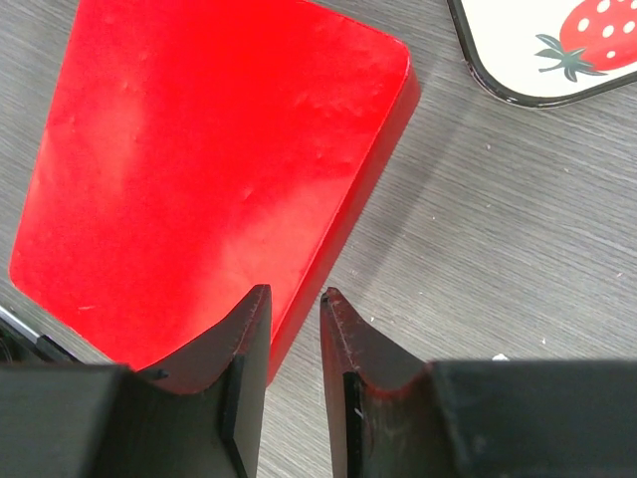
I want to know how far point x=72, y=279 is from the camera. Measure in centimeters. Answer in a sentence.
Point x=72, y=279 appears at a camera distance of 28.1 centimeters.
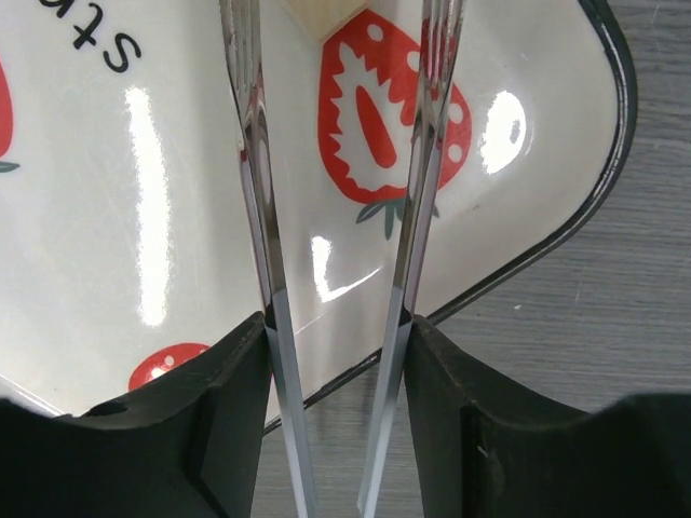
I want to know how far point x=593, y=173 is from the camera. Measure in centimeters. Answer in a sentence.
Point x=593, y=173 appears at a camera distance of 14.5 centimeters.
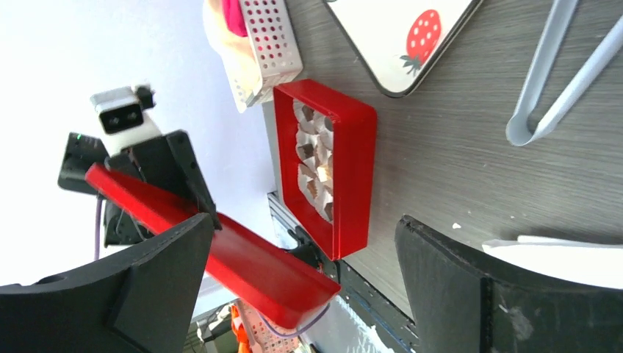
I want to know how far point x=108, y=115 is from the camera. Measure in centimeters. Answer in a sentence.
Point x=108, y=115 appears at a camera distance of 31.5 centimeters.
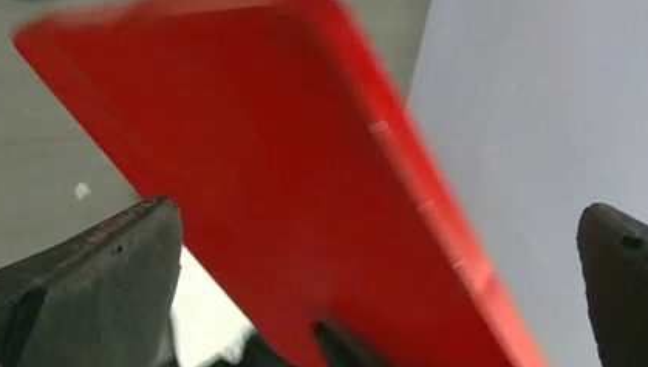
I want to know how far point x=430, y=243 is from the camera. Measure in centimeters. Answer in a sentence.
Point x=430, y=243 appears at a camera distance of 19.7 centimeters.
